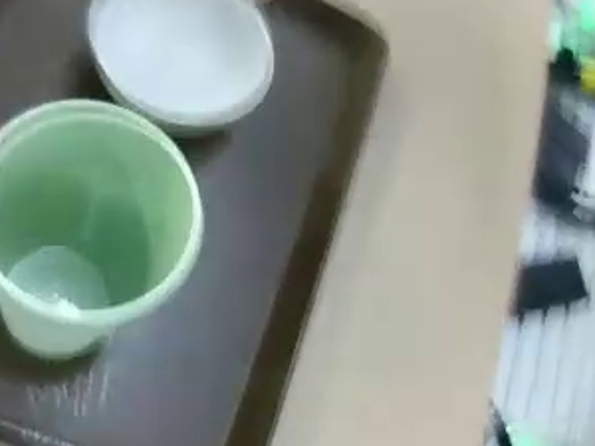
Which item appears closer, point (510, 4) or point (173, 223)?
point (173, 223)

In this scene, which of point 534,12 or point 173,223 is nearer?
point 173,223

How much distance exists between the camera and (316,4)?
1.748ft

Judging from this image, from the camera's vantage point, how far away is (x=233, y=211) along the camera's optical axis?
0.46 meters

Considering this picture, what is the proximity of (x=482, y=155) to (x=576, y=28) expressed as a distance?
0.48 m

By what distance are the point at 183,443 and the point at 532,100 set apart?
0.43m

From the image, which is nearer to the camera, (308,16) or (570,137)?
(308,16)

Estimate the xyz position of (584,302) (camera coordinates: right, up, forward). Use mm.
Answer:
(315, -80, 744)

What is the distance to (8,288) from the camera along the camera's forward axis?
23.8cm

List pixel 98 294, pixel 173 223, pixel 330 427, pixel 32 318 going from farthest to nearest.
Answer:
pixel 330 427, pixel 98 294, pixel 173 223, pixel 32 318

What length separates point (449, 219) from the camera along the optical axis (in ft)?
1.76

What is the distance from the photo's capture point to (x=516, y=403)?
0.68 meters

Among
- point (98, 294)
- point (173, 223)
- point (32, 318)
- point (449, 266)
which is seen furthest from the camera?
point (449, 266)

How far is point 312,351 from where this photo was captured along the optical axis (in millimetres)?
456

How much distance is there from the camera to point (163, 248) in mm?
305

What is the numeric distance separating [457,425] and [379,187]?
17.8 cm

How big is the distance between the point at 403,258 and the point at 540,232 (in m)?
0.33

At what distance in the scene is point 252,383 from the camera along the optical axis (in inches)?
16.75

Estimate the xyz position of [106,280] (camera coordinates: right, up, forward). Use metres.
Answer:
(-0.110, -0.032, 0.402)

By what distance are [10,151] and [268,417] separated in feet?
0.72

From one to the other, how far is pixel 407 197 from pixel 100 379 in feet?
0.85

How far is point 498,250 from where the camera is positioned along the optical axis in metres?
0.55

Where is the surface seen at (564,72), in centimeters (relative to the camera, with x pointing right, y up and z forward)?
(33.2, 19.1, 84.6)
